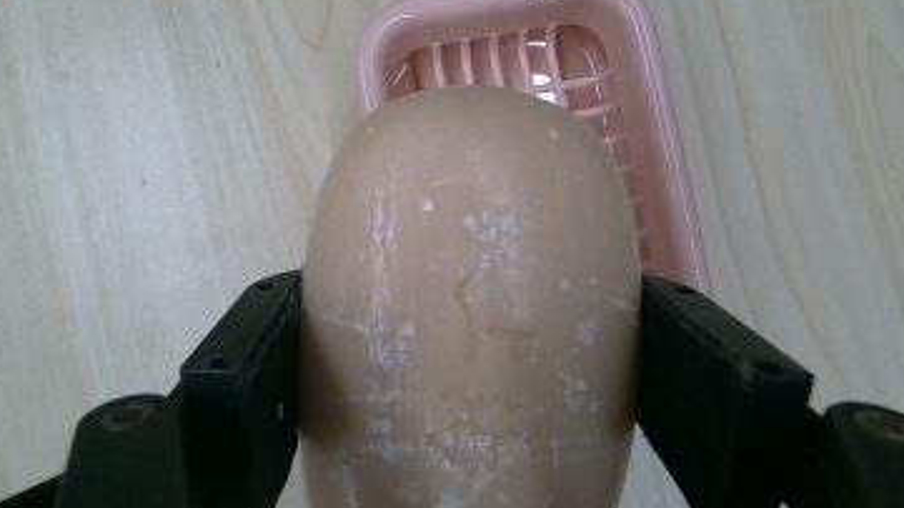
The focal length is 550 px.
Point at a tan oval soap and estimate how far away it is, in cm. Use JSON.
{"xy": [469, 334], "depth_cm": 7.2}
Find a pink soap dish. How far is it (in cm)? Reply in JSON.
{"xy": [547, 36], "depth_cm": 15.6}
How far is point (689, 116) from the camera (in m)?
0.18
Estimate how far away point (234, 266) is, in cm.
17.7
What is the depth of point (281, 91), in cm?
18.0
